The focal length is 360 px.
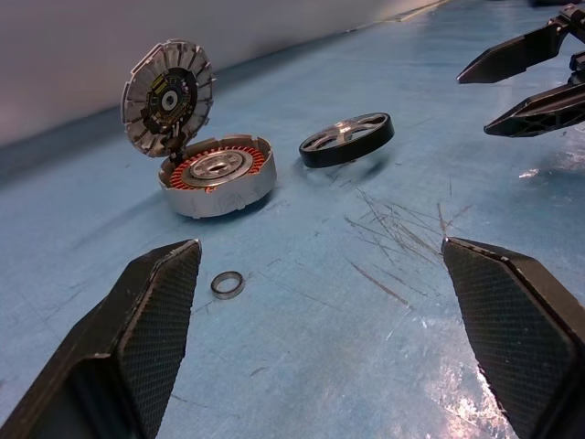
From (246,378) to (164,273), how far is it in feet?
0.348

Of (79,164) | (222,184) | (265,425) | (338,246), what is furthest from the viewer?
(79,164)

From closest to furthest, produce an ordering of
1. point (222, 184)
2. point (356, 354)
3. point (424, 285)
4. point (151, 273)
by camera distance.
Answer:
point (151, 273)
point (356, 354)
point (424, 285)
point (222, 184)

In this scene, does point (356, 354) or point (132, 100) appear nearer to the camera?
point (356, 354)

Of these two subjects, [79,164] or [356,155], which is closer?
[356,155]

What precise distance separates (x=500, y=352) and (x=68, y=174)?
45.5 cm

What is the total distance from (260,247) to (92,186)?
8.98 inches

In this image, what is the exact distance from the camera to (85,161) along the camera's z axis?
430 millimetres

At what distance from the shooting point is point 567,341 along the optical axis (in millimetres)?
61

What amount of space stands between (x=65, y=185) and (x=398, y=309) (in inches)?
14.44

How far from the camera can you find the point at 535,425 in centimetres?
6.8

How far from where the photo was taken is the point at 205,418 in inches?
6.07

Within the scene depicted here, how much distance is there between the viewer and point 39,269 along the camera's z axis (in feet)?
0.849

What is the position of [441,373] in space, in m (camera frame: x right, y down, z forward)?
(0.064, 0.065, 0.156)

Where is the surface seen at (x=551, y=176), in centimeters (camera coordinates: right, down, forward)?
(19.0, -3.6, 26.3)

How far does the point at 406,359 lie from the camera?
163mm

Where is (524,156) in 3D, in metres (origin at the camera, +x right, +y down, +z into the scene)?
(0.188, -0.056, 0.291)

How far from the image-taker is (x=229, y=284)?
0.715 ft

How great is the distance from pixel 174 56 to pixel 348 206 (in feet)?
0.586

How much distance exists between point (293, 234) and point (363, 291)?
0.070 m

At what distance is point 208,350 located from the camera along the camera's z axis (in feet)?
0.597

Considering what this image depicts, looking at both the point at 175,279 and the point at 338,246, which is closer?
the point at 175,279

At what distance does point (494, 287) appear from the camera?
3.15 inches
